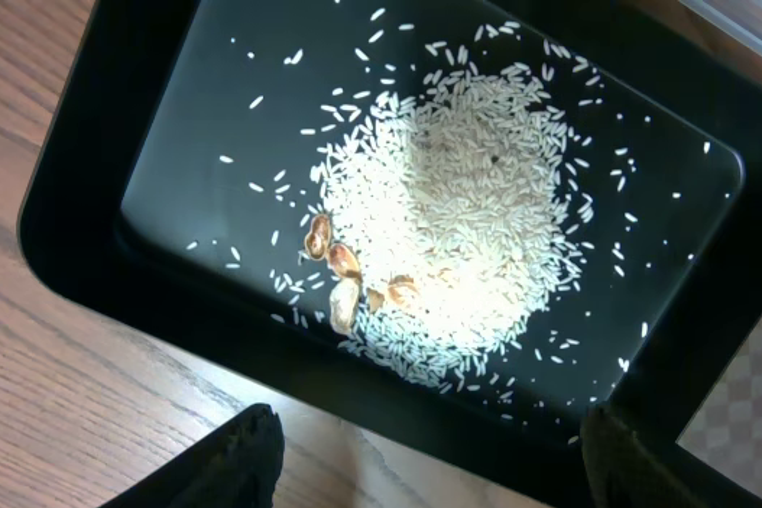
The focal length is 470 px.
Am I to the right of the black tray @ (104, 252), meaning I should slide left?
Yes.
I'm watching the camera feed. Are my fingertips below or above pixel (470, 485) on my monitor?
The fingertips appear above pixel (470, 485) in the 2D image.
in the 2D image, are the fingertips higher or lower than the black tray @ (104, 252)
In the 2D image, the fingertips appear lower than the black tray @ (104, 252).
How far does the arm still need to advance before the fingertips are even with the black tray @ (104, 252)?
Close to 11.0 cm.
